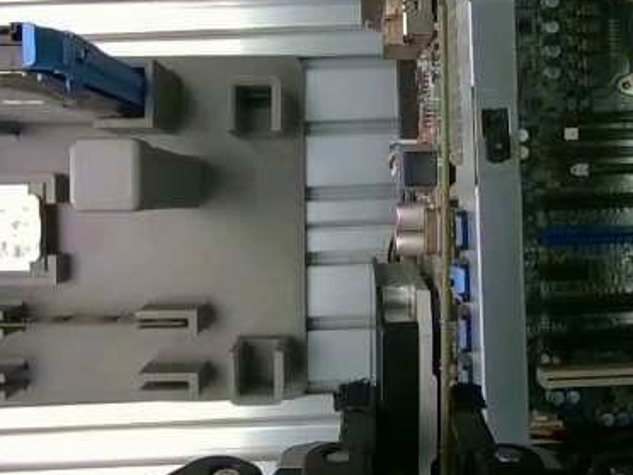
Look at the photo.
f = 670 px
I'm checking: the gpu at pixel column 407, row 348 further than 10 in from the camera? No.
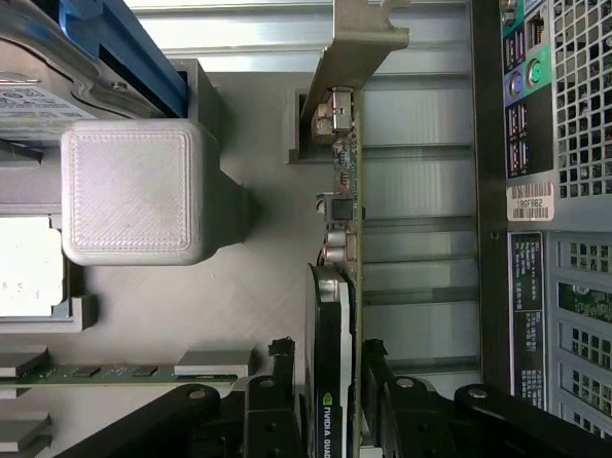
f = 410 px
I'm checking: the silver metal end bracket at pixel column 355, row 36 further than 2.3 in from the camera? Yes.
